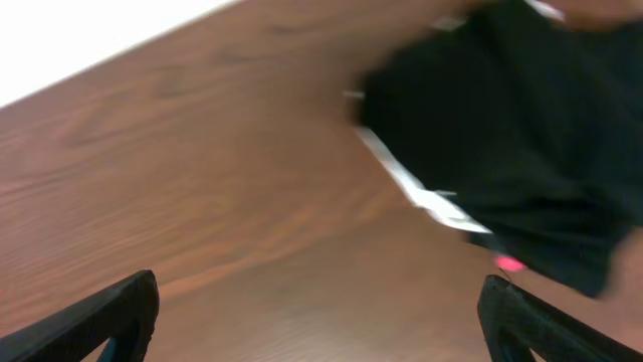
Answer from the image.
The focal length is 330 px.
The spot at pixel (x=99, y=178) — depth?
(A) 0.140 metres
(B) 0.414 metres
(C) 0.201 metres
(D) 0.288 metres
(B) 0.414 metres
i need the depth for the spot at pixel (x=518, y=165)
(A) 0.825 metres
(B) 0.295 metres
(C) 0.494 metres
(D) 0.177 metres
(B) 0.295 metres
What is the true 3D distance from the spot at pixel (x=99, y=178) to the spot at pixel (x=399, y=159)?
(A) 0.372 metres
(B) 0.261 metres
(C) 0.183 metres
(A) 0.372 metres
Can you tell how far the spot at pixel (x=408, y=165) is from the camera?
(A) 0.209 metres
(B) 0.332 metres
(C) 0.132 metres
(D) 0.527 metres
(B) 0.332 metres
